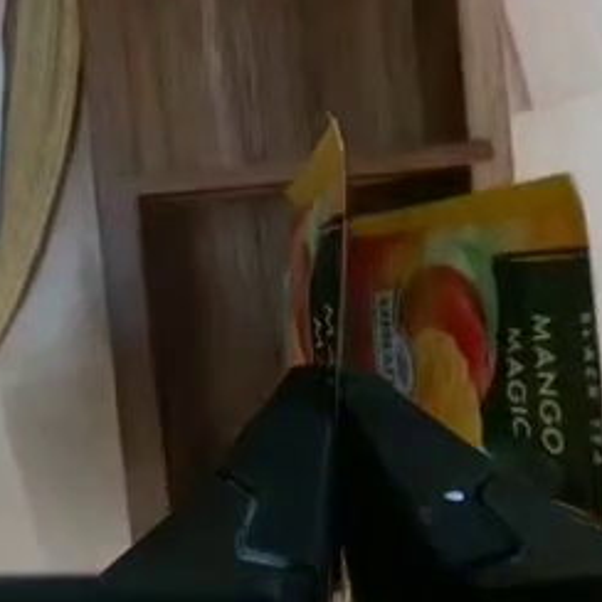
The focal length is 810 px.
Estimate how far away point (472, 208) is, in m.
0.139
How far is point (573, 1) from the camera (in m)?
0.200
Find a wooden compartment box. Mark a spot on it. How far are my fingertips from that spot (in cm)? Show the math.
Where the fingertips would meet: pixel (344, 415), depth ≈ 10.9 cm
Wooden compartment box: pixel (277, 6), depth ≈ 19.3 cm
Forward = object depth − fingertip depth = 19.3 − 10.9 = 8.4 cm
Right of the fingertips ≈ -0.8 cm
Down from the fingertips ≈ -8.4 cm
Straight-line distance = √(forward² + right² + down²) = √(8.4² + (-0.8)² + (-8.4)²) = 11.9 cm
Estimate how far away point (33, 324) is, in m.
0.199
